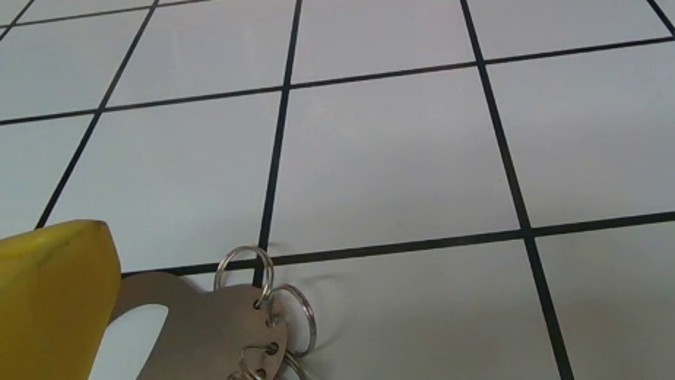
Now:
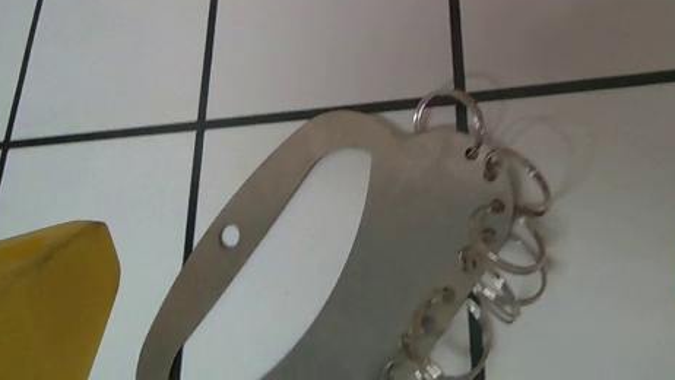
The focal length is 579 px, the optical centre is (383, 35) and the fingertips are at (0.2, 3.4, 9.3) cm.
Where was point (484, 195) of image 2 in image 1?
[263, 338]
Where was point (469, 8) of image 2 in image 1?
[282, 193]
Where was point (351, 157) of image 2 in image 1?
[151, 311]
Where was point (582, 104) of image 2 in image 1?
[358, 266]
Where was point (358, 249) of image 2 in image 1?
out of view
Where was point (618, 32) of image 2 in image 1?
[393, 213]
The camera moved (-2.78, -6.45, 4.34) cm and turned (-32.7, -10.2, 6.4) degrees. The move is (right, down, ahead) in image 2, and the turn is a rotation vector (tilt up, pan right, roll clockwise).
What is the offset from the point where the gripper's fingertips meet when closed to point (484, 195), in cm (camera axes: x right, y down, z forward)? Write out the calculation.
Match in image 1: (263, 338)
Lens distortion: small
Without the rotation = (263, 338) rotated by (32.7, 10.2, -6.4) degrees = (390, -14)
Shift in y = -14 - 195 = -209 px
Pixels from centre = -14 - 35 = -49 px
Depth = (focal length * move down - pixels from centre * move ahead) / shift = (579 * (-6.45) - (-49) * 4.34) / (-209) = (-3734.55 - (-212.66)) / (-209) = -3521.89 / (-209) = 16.9 cm
Right of the camera = (x - centre x) * depth / focal length = (484 - 383) * 16.9 / 579 = 2.9 cm
Down from the camera = (y - centre y) * depth / focal length = (195 - 35) * 16.9 / 579 = 4.7 cm
Offset = (right, down, depth) - fingertips = (2.9, 4.7, 16.9) - (0.2, 3.4, 9.3) = (2.7, 1.3, 7.6) cm
Is that point where the fingertips would close? no
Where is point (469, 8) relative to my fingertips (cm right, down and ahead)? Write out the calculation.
Match in image 1: (282, 193)
Lens distortion: small
Without the rotation = (282, 193) rotated by (32.7, 10.2, -6.4) degrees = (387, -142)
Shift in y = -142 - 8 = -150 px
Pixels from centre = -142 - 35 = -177 px
Depth = (focal length * move down - pixels from centre * move ahead) / shift = (579 * (-6.45) - (-177) * 4.34) / (-150) = (-3734.55 - (-768.18)) / (-150) = -2966.37 / (-150) = 19.8 cm
Right of the camera = (x - centre x) * depth / focal length = (469 - 383) * 19.8 / 579 = 2.9 cm
Down from the camera = (y - centre y) * depth / focal length = (8 - 35) * 19.8 / 579 = -0.9 cm
Offset = (right, down, depth) - fingertips = (2.9, -0.9, 19.8) - (0.2, 3.4, 9.3) = (2.7, -4.3, 10.5) cm
Is that point where the fingertips would close? no
